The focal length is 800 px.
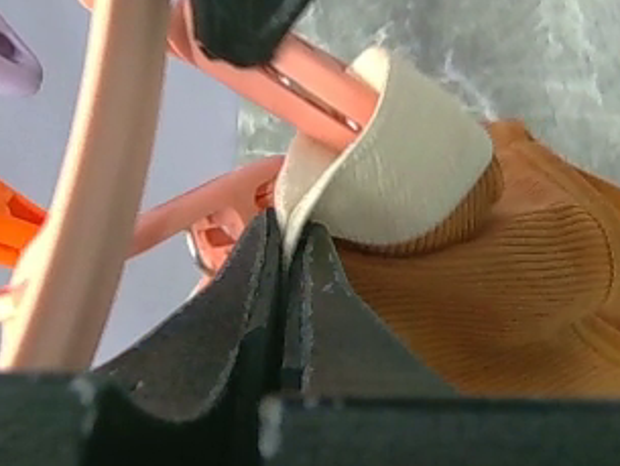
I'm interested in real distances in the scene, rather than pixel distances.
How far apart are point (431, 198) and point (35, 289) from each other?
7.7 centimetres

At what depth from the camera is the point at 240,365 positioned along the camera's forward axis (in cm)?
8.5

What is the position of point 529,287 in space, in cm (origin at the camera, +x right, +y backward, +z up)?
(4.8, -17.4, -1.2)

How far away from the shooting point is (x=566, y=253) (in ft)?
0.58

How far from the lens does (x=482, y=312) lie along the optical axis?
0.559ft

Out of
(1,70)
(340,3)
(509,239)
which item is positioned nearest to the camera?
(509,239)

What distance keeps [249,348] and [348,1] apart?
54.7 centimetres

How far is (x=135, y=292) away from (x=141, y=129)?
1.435ft

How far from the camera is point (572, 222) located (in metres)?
0.18

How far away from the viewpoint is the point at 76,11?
55.1cm

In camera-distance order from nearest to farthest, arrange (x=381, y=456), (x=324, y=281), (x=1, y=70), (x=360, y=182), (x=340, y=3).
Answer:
1. (x=381, y=456)
2. (x=324, y=281)
3. (x=360, y=182)
4. (x=1, y=70)
5. (x=340, y=3)

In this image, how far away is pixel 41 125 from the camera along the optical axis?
51.6cm

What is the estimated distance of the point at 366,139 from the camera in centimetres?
14.5

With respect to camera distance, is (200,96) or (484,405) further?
(200,96)

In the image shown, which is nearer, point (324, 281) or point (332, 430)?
point (332, 430)

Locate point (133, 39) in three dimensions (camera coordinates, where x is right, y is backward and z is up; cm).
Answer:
(-2.9, -13.0, 3.2)

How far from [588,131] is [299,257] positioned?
377mm

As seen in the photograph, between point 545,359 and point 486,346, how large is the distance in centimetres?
2.0

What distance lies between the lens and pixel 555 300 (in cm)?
17.8

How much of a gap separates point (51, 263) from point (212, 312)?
0.03 m

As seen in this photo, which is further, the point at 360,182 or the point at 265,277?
the point at 360,182

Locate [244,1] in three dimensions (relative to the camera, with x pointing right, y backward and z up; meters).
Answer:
(-0.011, -0.136, 0.041)

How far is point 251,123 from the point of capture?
63.9 centimetres
